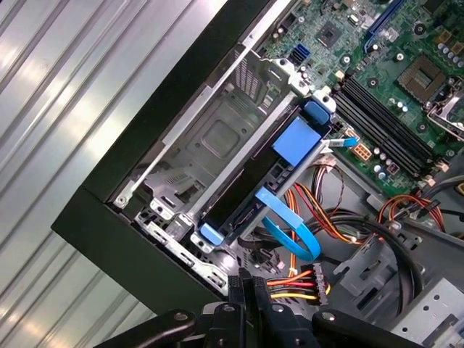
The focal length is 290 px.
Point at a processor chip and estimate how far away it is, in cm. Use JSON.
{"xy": [423, 77], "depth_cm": 31.4}
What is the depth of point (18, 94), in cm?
34.4
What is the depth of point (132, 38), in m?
0.338
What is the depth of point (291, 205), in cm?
27.9
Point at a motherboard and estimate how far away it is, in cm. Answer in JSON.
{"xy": [387, 57], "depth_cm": 31.4}
